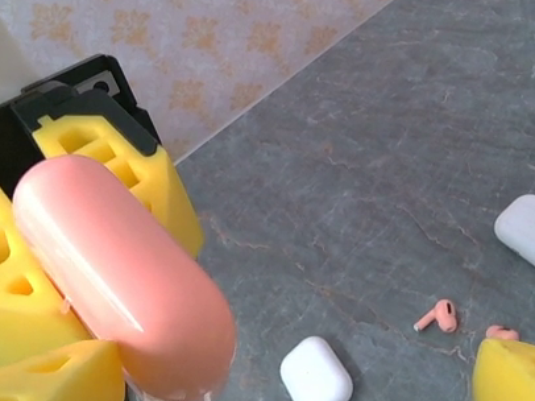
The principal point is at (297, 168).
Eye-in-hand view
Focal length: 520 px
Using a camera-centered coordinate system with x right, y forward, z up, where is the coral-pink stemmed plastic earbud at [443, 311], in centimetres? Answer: (10.4, 36.6, -10.2)
